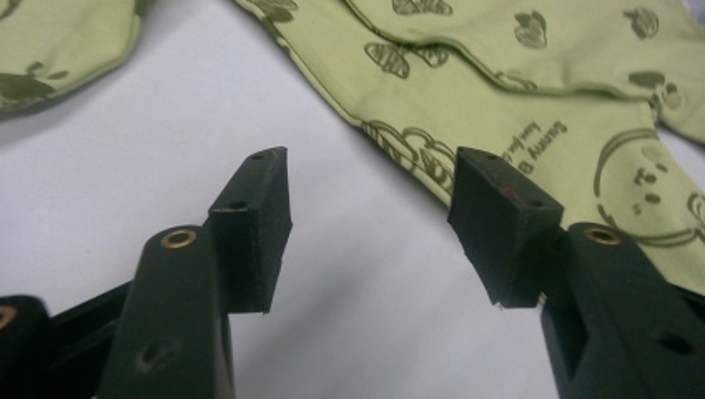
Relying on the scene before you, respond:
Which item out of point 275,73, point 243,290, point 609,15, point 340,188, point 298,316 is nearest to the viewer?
point 243,290

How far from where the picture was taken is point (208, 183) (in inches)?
5.63

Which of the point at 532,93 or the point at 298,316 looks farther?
the point at 532,93

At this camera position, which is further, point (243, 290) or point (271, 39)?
point (271, 39)

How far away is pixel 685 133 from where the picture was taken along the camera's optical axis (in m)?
0.202

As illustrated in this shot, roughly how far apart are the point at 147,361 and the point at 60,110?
14.5 centimetres

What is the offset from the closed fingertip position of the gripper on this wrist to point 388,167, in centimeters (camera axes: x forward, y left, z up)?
(5.4, -1.1, 1.0)

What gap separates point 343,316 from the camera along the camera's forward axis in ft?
0.425

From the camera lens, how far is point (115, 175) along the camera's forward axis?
0.138 metres

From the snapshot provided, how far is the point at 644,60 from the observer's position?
212 mm

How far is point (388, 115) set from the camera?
0.530ft

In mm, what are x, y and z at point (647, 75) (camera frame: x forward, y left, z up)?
(198, -163, 69)

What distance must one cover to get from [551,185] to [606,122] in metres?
0.053

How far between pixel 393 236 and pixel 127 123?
0.119 m

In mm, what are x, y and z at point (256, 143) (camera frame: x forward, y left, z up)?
(155, 41, 24)

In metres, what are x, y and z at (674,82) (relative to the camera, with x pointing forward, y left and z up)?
(0.199, -0.178, 0.065)

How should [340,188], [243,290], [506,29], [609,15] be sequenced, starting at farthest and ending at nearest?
1. [609,15]
2. [506,29]
3. [340,188]
4. [243,290]

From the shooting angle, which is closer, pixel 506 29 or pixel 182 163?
pixel 182 163

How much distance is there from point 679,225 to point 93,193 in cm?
23.5

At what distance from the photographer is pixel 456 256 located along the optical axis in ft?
0.485

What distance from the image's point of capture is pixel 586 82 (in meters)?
0.183

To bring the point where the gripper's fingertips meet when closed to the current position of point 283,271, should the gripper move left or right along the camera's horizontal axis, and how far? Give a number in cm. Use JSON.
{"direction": "left", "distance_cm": 3.0}

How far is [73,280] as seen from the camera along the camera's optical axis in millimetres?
119

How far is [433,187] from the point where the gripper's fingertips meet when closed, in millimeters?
50

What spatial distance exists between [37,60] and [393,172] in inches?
6.16

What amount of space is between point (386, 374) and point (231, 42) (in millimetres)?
165

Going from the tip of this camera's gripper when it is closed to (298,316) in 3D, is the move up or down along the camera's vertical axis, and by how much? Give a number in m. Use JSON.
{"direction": "down", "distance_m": 0.046}
